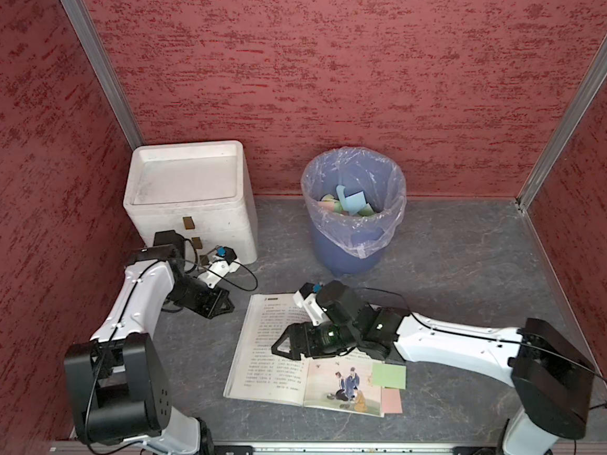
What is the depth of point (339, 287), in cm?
65.6
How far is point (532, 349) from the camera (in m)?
0.512
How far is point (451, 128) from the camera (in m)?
1.065
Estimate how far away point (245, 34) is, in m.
0.865
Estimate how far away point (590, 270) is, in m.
0.971
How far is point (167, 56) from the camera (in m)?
0.910
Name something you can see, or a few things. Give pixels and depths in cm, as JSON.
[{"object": "clear plastic bin liner", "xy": [373, 176], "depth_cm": 99.2}]
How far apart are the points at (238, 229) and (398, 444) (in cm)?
60.2
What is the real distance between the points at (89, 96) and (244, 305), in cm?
62.3
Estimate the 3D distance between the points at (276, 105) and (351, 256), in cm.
45.4
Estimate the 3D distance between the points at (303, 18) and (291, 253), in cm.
59.5
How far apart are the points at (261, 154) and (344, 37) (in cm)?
41.8
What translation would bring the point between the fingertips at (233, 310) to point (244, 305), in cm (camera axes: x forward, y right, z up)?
13.9, -0.4, -1.7
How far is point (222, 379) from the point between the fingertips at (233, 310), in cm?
16.4
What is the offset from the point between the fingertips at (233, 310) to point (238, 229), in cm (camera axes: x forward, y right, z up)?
9.1, -0.8, 18.2
